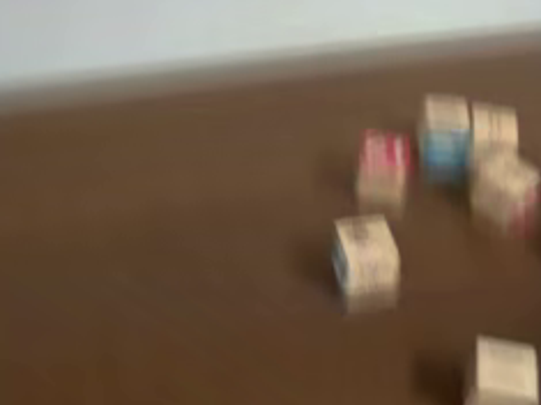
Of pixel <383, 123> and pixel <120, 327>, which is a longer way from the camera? pixel <383, 123>
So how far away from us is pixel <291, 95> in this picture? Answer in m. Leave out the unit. 0.58
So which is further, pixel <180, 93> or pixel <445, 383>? pixel <180, 93>
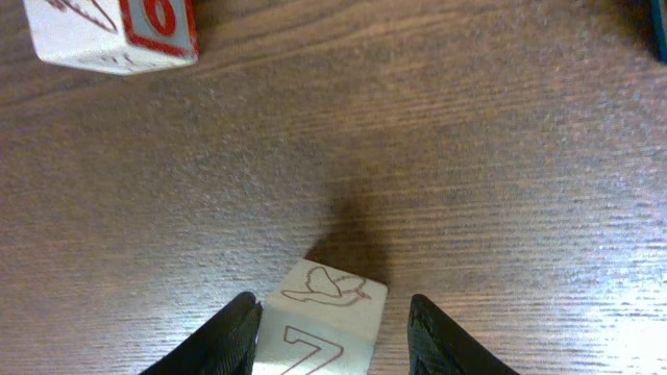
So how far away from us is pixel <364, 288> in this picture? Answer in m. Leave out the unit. 0.11
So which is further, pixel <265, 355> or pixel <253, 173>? pixel <253, 173>
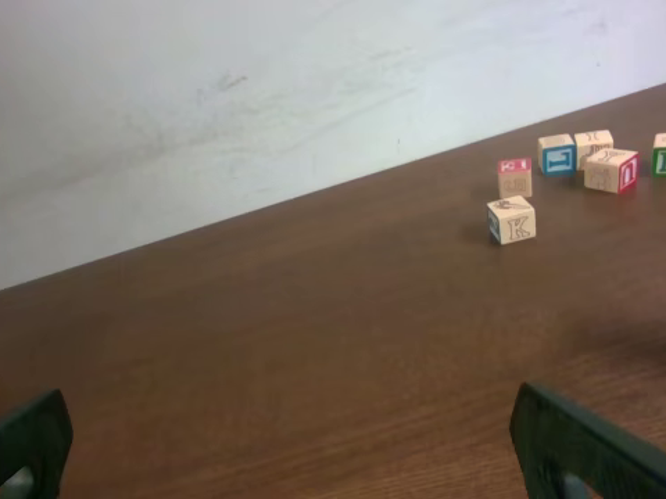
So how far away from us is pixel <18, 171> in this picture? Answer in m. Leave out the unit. 0.55
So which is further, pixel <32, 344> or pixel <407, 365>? pixel <32, 344>
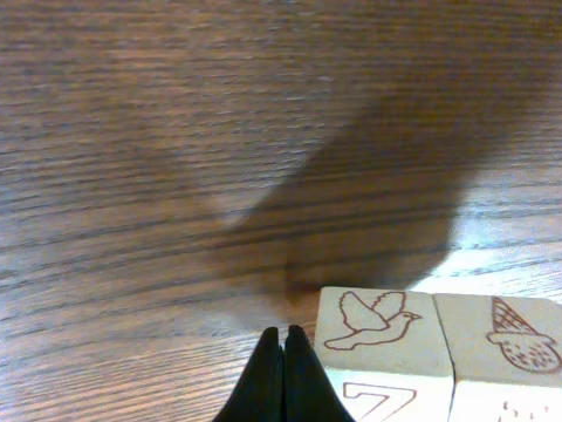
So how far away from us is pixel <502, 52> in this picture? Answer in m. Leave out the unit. 0.10
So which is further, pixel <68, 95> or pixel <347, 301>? pixel <347, 301>
